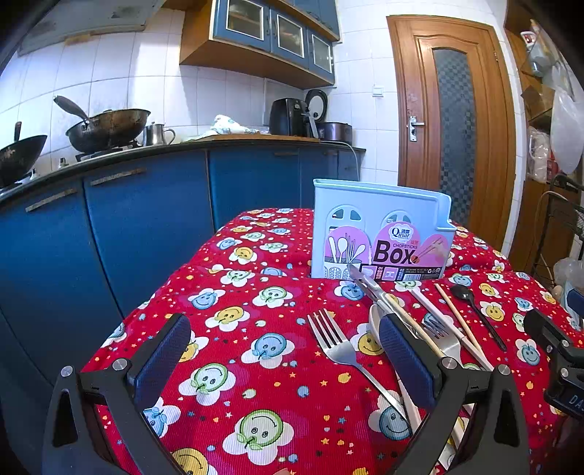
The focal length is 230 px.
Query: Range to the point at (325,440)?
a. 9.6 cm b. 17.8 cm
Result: a
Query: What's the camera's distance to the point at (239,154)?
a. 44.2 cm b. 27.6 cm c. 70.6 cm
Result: c
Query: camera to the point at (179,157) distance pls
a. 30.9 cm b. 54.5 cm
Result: b
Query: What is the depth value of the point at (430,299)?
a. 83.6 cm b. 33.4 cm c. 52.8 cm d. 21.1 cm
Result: d
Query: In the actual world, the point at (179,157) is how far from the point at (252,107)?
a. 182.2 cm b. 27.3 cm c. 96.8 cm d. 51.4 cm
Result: c
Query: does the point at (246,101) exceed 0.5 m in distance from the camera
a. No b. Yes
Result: b
